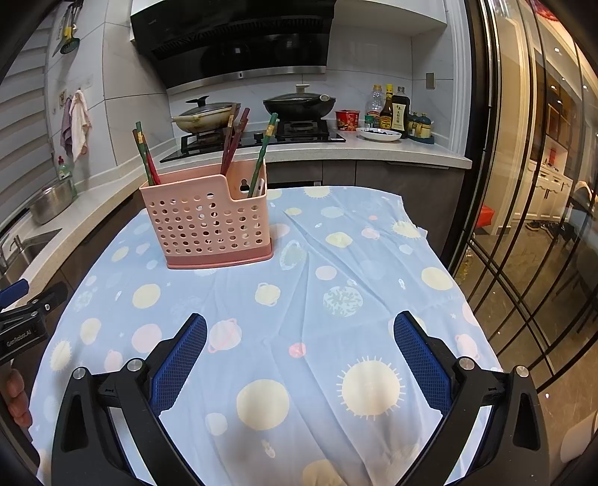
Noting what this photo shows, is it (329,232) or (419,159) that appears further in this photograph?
(419,159)

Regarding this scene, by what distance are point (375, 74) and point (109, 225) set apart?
1.450 meters

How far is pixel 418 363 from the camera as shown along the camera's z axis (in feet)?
0.257

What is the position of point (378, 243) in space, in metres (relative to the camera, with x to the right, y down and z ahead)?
(0.135, -0.015, 0.388)

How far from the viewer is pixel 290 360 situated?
0.227m

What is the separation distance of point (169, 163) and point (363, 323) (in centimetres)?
87.0

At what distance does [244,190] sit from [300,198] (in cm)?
19.3

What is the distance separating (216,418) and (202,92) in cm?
143.1

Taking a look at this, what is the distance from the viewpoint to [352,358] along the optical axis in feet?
0.740

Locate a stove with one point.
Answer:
(258, 136)

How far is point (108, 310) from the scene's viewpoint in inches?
10.45

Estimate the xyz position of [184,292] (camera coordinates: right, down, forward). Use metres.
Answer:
(-0.169, 0.059, 0.307)

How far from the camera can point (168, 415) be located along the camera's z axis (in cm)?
16.5

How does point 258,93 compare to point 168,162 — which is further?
point 258,93

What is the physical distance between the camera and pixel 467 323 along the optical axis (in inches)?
9.56

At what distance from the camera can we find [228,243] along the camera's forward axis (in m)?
0.335

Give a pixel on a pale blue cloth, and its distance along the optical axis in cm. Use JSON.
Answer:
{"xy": [336, 261], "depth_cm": 35.3}

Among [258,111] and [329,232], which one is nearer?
[329,232]

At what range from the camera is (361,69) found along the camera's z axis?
975 mm
